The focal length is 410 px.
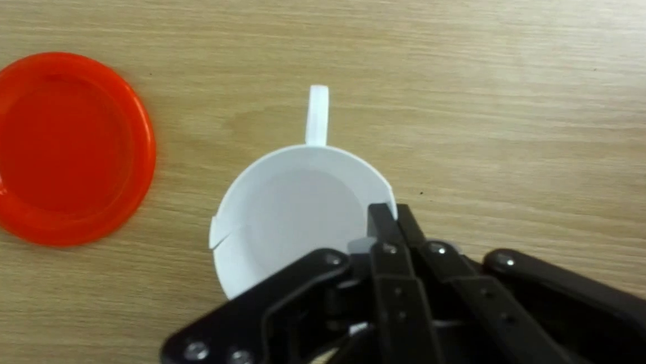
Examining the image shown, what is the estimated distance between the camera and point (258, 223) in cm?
18.4

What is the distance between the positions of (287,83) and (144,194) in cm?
12.9

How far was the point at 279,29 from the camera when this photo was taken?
0.295m

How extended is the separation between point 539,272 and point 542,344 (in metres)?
0.041

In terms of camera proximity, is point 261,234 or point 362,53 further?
point 362,53

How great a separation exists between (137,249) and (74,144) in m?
0.087

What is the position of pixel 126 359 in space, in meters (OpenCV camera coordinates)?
(-0.142, 0.129, 0.296)

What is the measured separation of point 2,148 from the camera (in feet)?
0.954

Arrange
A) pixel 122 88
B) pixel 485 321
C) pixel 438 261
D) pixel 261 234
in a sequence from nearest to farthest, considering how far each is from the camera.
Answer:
pixel 485 321
pixel 438 261
pixel 261 234
pixel 122 88

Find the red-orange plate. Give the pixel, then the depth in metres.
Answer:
[62, 147], 0.291 metres

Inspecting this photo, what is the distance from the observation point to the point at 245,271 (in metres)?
0.183

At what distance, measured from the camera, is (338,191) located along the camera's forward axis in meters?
0.182

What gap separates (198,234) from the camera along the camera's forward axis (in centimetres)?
29.6

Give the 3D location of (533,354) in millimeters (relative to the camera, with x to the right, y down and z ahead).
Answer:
(39, 32, 76)

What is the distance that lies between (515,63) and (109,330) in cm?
35.0

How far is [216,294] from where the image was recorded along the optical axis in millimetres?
296

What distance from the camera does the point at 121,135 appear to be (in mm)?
289

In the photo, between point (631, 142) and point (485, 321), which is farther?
point (631, 142)
